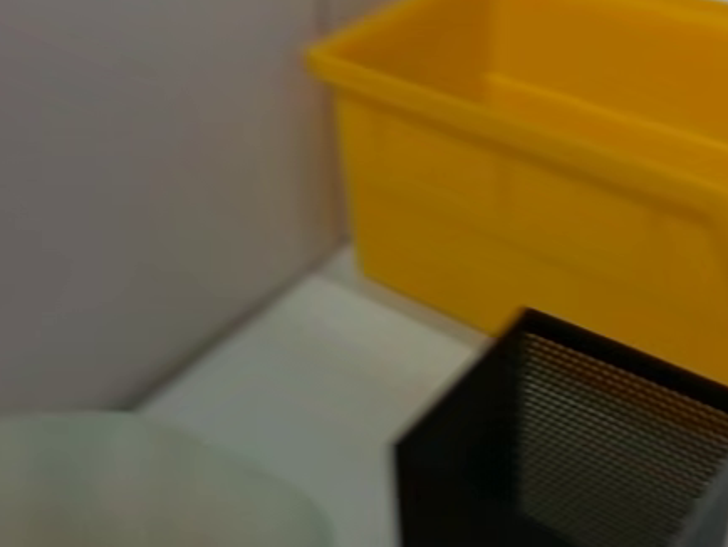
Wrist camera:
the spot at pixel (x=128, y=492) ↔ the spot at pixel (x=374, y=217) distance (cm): 17.8
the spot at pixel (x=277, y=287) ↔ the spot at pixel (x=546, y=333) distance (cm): 21.3
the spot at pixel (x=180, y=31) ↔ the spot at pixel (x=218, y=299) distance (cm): 12.7
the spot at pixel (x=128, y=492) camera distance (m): 0.352
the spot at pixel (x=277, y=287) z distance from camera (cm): 49.6
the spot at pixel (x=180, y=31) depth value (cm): 38.7
